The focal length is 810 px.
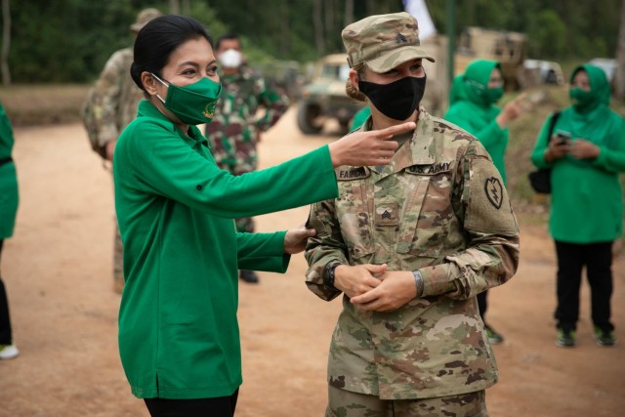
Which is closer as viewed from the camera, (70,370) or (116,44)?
(70,370)

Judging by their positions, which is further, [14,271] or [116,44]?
[116,44]

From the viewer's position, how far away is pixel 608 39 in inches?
3031

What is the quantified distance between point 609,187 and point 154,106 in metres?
4.39

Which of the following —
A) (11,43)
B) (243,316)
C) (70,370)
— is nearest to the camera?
(70,370)

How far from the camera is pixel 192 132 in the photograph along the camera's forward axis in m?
2.73

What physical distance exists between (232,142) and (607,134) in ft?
11.1

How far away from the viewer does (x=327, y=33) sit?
190ft

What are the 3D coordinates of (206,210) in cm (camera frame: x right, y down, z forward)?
(-31, 1, 238)

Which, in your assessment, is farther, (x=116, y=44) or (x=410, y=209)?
(x=116, y=44)

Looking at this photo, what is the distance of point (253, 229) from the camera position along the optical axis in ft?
25.6

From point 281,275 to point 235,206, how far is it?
601 centimetres

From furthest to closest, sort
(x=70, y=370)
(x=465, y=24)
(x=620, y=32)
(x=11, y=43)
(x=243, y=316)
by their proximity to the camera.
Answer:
(x=465, y=24), (x=11, y=43), (x=620, y=32), (x=243, y=316), (x=70, y=370)

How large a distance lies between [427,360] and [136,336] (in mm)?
941

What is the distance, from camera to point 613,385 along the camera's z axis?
5.41 metres

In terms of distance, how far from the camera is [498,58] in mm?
29031

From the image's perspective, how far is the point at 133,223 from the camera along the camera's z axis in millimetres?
2545

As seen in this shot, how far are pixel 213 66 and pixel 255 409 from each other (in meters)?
2.85

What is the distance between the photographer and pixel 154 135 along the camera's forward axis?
246 centimetres

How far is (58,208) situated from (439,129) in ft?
30.8

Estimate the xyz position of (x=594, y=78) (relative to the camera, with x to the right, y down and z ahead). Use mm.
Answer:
(2058, -949, 5914)

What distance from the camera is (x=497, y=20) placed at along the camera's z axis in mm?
62500

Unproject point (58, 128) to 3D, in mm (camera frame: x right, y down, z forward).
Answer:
(-7258, -2285, 23094)
